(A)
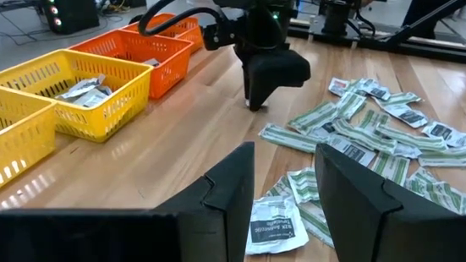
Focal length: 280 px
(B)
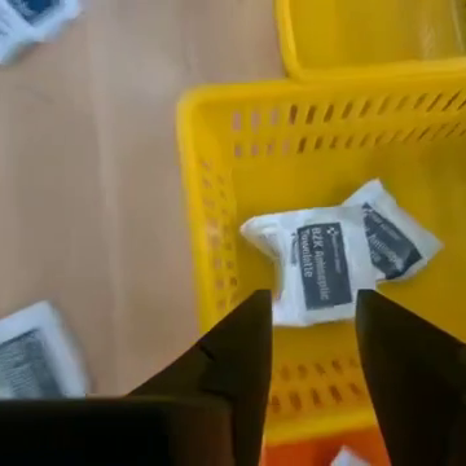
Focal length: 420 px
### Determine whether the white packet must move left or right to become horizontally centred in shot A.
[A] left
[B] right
[A]

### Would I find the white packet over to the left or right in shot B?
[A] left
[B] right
[B]

